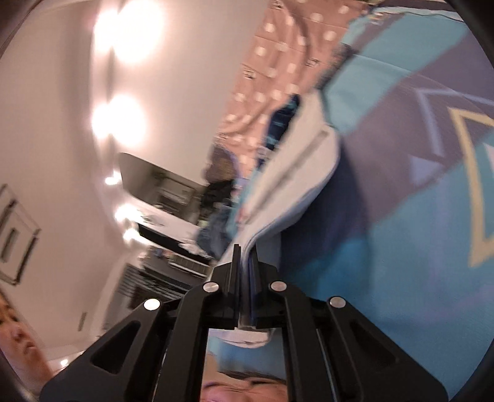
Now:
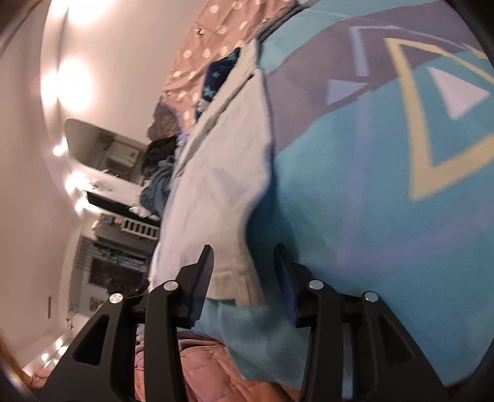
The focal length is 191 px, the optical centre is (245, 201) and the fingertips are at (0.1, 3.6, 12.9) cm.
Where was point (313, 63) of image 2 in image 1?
[391, 132]
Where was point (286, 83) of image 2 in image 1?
[368, 150]
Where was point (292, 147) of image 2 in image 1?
[384, 225]
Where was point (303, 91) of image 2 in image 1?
[387, 164]
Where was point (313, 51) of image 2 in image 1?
[389, 117]
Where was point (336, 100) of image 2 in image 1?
[418, 178]
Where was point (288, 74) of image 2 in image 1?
[367, 139]
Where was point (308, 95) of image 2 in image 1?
[392, 169]
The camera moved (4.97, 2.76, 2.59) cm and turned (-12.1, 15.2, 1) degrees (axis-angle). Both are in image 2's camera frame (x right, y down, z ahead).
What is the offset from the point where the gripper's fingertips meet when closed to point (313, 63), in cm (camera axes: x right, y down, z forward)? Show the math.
In image 1: (391, 132)
Lens distortion: too large to triangulate
Depth by eye ≈ 15.3 cm
Right of the camera ≈ 7.2 cm
Down from the camera ≈ -14.7 cm
Offset = (right, down, depth) - fingertips = (7.2, -14.7, 15.3) - (0.1, 3.6, 12.9) = (7.1, -18.3, 2.4) cm
Between the fingers? no
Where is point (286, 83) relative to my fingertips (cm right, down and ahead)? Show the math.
In image 1: (368, 150)
Lens distortion: too large to triangulate
Depth by eye ≈ 18.7 cm
Right of the camera ≈ 4.8 cm
Down from the camera ≈ -13.8 cm
Offset = (right, down, depth) - fingertips = (4.8, -13.8, 18.7) - (0.1, 3.6, 12.9) = (4.7, -17.4, 5.8) cm
Between the fingers? no
